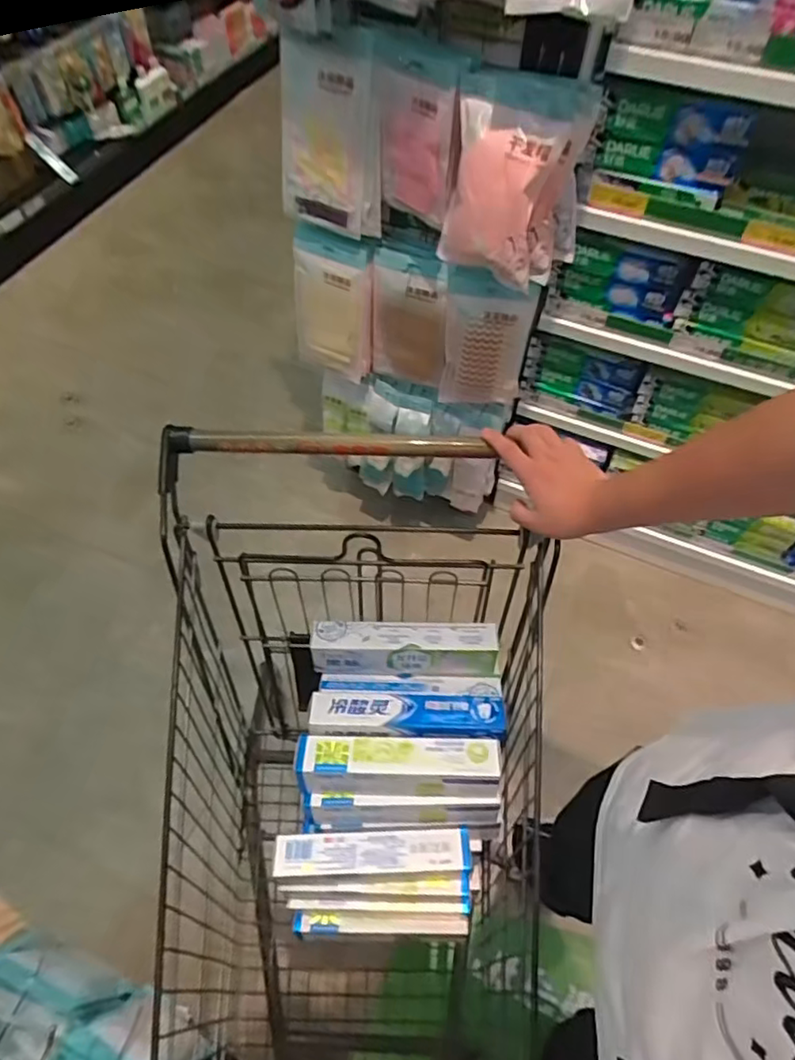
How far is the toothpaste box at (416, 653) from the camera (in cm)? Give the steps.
Edges: (309, 648), (498, 650)
True span ≈ 23.3 cm
Apparent span = √((498 - 309)² + (650 - 648)²) = 189 px
Focal length ≈ 600 px
Distance from the camera = focal length × true span / apparent span = 600 × 23.3 / 189 = 74.0 cm
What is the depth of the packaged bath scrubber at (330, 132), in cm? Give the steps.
Edges: (343, 28), (348, 237)
True span ≈ 33.0 cm
Apparent span = √((348 - 343)² + (237 - 28)²) = 209 px
Distance from the camera = focal length × true span / apparent span = 600 × 33.0 / 209 = 94.7 cm
